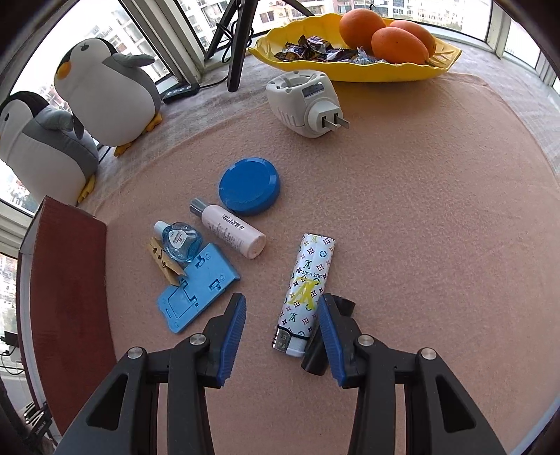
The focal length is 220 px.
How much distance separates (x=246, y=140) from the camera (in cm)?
19.6

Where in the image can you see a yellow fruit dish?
(444,67)

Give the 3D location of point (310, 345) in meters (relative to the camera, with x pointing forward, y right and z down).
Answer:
(0.123, 0.019, 0.064)

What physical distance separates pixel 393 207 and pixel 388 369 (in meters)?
0.12

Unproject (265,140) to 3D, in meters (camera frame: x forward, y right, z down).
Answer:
(0.190, -0.015, -0.097)

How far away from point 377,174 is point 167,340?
22.6 cm

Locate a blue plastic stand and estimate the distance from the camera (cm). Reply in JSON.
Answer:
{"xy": [196, 290], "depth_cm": 15.5}

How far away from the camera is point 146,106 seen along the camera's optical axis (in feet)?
0.72

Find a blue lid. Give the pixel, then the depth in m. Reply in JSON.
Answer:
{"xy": [249, 190], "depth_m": 0.162}

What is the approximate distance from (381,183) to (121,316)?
278mm

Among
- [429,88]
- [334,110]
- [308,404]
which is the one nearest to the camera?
[308,404]

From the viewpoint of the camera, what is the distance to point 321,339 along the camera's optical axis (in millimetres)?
121

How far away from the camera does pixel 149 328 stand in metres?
0.16

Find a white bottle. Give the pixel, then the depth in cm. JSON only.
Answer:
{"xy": [229, 232], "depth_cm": 14.8}

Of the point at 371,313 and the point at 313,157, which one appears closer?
the point at 371,313

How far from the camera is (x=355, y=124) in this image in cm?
17.4

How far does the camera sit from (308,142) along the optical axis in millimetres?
179

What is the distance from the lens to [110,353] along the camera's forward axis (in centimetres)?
15.7

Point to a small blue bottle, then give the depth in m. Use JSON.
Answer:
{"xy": [178, 241], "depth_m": 0.159}

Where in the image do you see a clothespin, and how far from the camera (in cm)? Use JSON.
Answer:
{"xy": [164, 261], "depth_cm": 15.9}

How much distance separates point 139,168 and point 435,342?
36.3 cm

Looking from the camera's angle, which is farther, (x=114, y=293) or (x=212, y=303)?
(x=114, y=293)

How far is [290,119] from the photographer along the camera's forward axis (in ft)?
0.52
